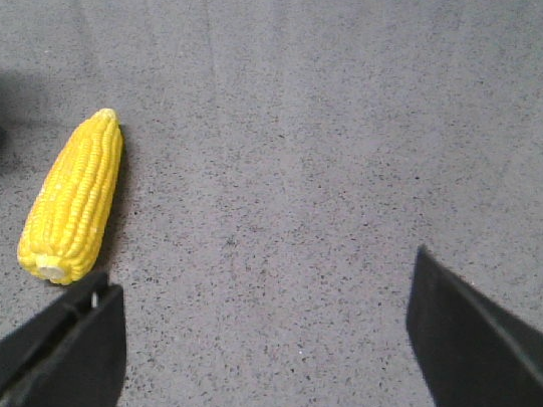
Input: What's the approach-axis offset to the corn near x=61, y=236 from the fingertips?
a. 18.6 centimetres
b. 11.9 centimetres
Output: a
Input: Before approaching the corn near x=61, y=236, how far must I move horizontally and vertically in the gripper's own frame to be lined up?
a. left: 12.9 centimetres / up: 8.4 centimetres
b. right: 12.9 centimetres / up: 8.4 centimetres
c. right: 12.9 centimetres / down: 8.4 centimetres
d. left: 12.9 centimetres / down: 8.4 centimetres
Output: d
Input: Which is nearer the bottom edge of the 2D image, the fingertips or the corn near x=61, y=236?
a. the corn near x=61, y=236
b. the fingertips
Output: b
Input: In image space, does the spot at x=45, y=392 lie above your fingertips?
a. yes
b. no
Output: b
